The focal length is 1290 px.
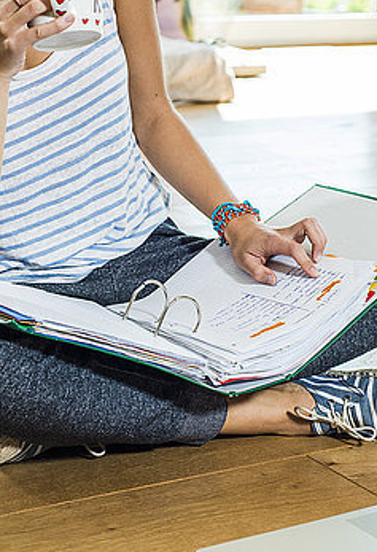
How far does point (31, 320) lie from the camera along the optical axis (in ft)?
4.15

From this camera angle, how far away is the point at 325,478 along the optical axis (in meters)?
1.43

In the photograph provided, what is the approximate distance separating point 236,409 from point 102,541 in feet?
0.93

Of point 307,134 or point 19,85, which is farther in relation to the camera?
point 307,134

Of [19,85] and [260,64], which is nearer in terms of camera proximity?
[19,85]

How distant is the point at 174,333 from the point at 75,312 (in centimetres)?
11

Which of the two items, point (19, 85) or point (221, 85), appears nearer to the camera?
point (19, 85)

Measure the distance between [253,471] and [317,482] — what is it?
74 millimetres

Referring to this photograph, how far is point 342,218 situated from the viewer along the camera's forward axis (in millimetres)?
1617

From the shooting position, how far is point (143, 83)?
63.4 inches

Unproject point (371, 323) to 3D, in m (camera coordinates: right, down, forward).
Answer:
(0.22, 0.06, 1.57)

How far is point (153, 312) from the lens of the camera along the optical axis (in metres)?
1.46

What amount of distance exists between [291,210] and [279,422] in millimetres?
292

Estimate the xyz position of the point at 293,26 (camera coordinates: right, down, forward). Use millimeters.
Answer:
(425, -1010, 5186)

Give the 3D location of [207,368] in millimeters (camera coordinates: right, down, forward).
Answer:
(19, 93, 1306)

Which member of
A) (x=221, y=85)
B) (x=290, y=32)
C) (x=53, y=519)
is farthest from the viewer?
(x=290, y=32)

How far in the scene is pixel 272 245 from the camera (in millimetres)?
1500

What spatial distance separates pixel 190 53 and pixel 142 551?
9.18 ft

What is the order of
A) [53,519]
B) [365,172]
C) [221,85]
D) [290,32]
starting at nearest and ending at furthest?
1. [53,519]
2. [365,172]
3. [221,85]
4. [290,32]

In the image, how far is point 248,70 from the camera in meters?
4.42

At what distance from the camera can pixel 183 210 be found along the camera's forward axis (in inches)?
105

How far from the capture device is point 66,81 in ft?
4.86

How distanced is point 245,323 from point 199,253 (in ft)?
0.70
